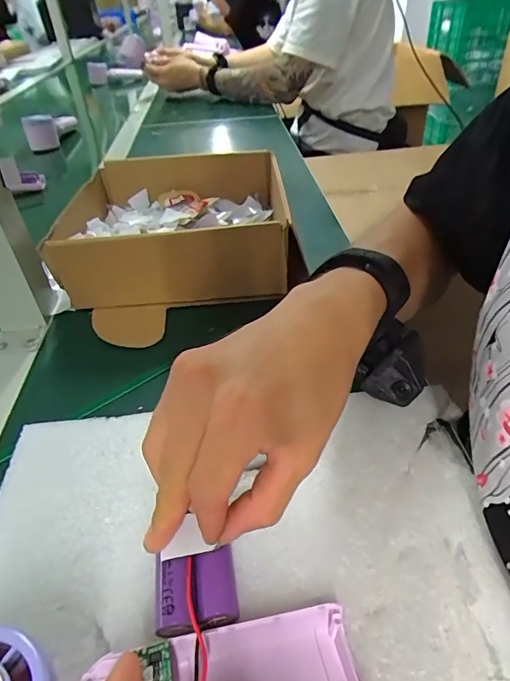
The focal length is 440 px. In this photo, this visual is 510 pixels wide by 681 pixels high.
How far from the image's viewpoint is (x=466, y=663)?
7.11 inches

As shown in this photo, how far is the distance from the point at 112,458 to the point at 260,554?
0.109 metres

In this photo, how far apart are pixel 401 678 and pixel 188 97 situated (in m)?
1.179

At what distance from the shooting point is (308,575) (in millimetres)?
212

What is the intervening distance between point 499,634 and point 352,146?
1.172 m

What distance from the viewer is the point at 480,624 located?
7.47 inches

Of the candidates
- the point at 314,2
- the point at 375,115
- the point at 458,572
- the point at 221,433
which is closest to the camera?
the point at 221,433

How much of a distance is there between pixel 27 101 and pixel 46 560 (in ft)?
5.388

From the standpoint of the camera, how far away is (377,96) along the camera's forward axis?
3.565ft

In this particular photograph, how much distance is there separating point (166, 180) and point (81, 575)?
441 millimetres

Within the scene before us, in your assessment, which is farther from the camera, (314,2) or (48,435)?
(314,2)

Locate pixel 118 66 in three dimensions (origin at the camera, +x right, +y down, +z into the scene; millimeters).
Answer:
(-398, -799, 1278)

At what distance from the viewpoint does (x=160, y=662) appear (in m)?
0.168

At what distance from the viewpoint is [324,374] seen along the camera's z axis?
19.6 cm

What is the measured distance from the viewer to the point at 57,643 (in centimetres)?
19.6

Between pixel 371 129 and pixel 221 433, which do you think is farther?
pixel 371 129

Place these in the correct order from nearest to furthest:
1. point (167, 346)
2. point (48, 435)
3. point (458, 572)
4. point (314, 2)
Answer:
point (458, 572)
point (48, 435)
point (167, 346)
point (314, 2)

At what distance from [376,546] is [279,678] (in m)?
0.075

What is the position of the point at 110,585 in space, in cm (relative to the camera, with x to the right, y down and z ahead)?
(-7.0, 11.9, 21.3)

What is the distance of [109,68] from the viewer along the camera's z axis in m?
1.301

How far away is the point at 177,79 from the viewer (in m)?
1.060

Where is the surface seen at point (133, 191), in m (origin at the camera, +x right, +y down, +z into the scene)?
(-0.147, -0.180, 0.529)

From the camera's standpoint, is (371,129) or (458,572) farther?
(371,129)
